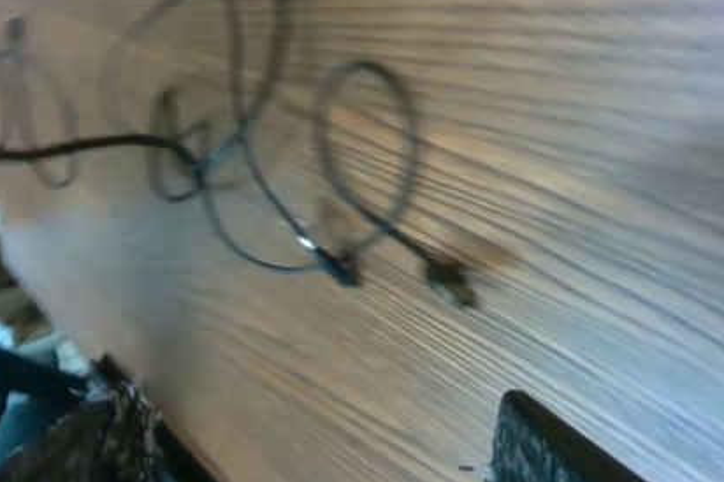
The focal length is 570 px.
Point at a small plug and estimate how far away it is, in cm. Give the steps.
Location: (447, 280)
Opposite edges: (440, 260), (460, 307)
Size in pixels = sqrt((460 - 440)^2 + (307 - 260)^2) = 51 px
Actual size ≈ 2.3 cm
Distance from the camera = focal length * actual size / size in pixels = 570 * 2.3 / 51 = 25.7 cm
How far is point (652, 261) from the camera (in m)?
0.19
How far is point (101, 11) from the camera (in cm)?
45.5
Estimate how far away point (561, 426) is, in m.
0.08
